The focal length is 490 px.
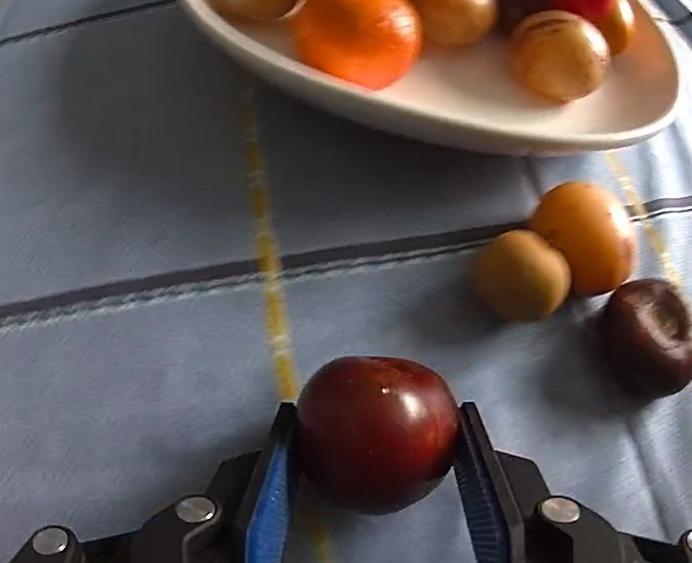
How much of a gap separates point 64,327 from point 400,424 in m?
0.109

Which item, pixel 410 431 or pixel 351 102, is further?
pixel 351 102

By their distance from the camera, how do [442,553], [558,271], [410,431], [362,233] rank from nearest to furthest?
[410,431]
[442,553]
[558,271]
[362,233]

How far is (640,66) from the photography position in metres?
0.206

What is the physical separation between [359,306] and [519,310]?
0.160 feet

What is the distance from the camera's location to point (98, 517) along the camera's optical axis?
0.371 ft

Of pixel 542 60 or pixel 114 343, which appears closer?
pixel 114 343

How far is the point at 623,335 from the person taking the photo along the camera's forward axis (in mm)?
135

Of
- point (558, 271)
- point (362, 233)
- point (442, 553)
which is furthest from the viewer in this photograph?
point (362, 233)

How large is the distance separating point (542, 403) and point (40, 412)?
0.155 m

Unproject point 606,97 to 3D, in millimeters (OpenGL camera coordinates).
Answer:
(125, 91, -203)

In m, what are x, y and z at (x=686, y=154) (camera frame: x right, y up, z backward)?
(0.179, 0.070, -0.210)

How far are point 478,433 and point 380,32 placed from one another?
13.0cm

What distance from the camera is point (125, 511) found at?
4.54 inches

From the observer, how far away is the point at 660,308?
0.461ft

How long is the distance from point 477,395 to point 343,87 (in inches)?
3.92

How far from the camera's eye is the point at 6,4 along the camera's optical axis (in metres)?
0.214

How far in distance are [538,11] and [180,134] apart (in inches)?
6.56

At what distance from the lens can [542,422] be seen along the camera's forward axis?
137mm

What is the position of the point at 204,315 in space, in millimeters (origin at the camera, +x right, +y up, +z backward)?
(-43, -10, -144)

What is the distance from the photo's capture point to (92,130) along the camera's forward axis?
0.567 ft

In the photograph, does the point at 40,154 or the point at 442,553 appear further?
the point at 40,154

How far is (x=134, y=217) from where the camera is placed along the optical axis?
0.157 m
